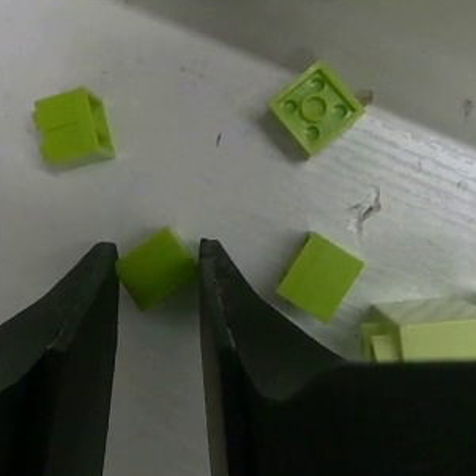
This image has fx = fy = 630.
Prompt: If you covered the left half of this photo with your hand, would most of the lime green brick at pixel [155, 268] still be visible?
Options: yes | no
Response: no

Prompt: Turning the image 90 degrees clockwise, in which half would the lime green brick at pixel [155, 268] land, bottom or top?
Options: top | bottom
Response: top

